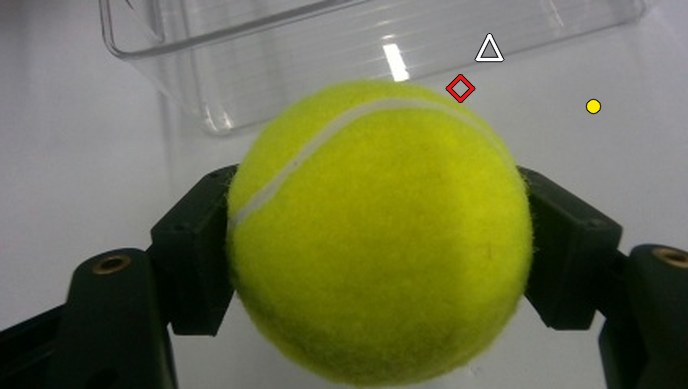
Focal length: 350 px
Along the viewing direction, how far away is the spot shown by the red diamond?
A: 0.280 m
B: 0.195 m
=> B
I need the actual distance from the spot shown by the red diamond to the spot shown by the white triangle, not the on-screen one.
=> 0.030 m
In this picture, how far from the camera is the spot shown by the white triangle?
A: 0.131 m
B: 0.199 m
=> B
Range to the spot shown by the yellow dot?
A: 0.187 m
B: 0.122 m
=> A
